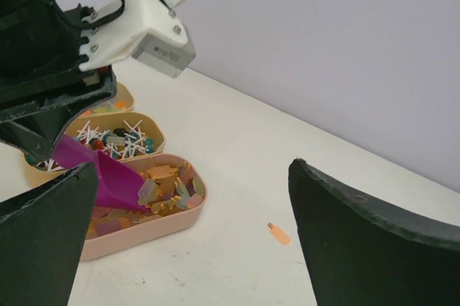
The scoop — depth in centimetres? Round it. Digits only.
38
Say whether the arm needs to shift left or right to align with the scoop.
left
